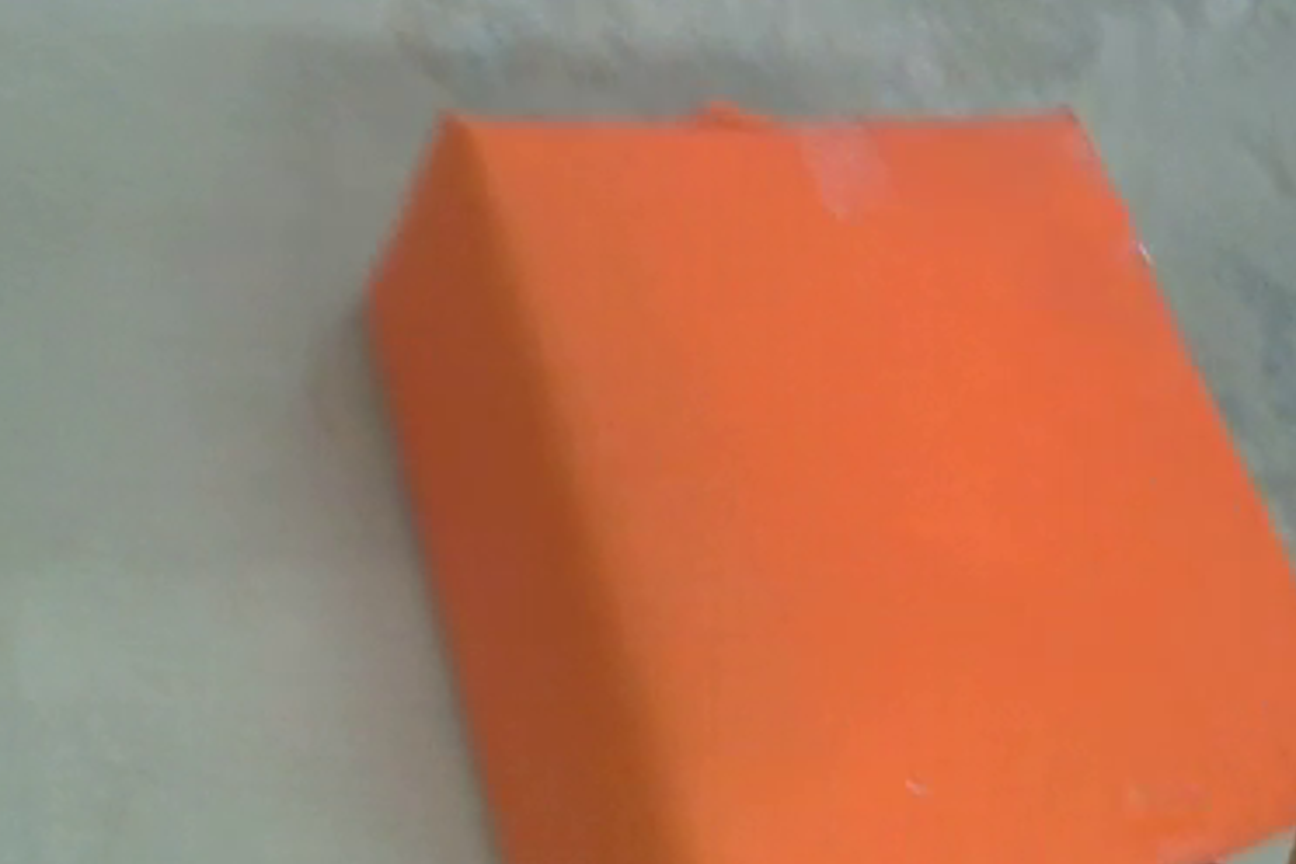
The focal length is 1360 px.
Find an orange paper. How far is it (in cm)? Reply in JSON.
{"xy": [883, 628], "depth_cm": 21.8}
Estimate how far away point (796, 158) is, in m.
0.26
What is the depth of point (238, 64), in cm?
30.2
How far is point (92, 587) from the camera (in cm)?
24.1
